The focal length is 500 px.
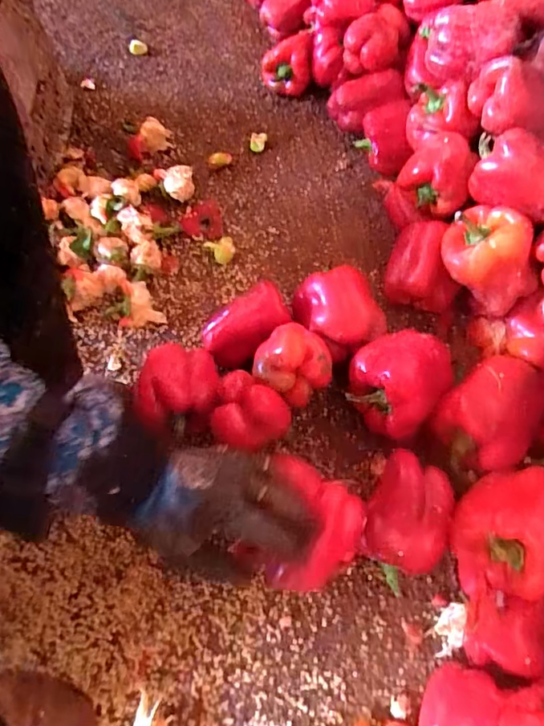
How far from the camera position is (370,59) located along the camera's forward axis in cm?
73.9

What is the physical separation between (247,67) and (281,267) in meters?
0.421

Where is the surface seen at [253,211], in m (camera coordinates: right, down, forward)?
(-0.026, -0.231, 0.735)

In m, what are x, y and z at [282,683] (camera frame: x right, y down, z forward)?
(0.011, 0.298, 0.498)

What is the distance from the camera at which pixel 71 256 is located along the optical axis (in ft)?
2.210

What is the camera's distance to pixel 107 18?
979 mm

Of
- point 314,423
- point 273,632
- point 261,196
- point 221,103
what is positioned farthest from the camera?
point 221,103

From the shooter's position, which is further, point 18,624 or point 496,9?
point 496,9

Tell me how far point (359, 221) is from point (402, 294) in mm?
147

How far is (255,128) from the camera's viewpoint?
81.5 cm

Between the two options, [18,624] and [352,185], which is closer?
[18,624]

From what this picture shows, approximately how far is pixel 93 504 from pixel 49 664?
0.730 ft

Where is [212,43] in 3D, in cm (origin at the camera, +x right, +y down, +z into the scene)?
(-11.7, -64.0, 95.1)

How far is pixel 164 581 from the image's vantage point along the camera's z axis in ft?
1.751

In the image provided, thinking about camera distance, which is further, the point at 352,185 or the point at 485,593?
the point at 352,185

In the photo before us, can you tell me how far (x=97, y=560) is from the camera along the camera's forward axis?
0.542 m

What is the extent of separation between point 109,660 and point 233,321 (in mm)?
359

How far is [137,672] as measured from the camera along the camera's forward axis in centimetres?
50.4

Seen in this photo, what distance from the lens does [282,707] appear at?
0.491 meters

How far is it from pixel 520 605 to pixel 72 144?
874 millimetres

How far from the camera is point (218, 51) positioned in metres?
0.906

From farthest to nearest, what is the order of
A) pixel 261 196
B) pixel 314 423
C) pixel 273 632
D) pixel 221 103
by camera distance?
pixel 221 103 > pixel 261 196 > pixel 314 423 > pixel 273 632

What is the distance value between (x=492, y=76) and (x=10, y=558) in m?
0.786
